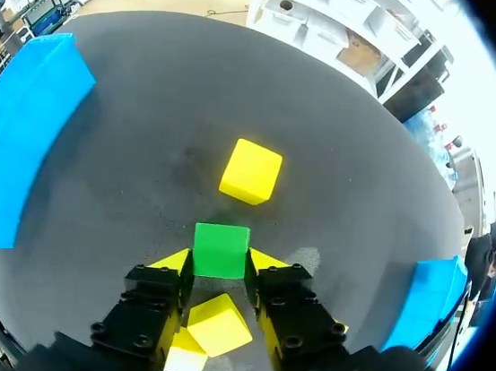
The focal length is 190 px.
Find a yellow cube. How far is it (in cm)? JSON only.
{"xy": [251, 172], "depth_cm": 10.7}
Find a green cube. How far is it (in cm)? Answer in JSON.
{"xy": [221, 249], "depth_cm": 9.9}
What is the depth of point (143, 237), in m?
0.12
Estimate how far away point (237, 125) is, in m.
0.15
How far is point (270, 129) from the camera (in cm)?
14.9
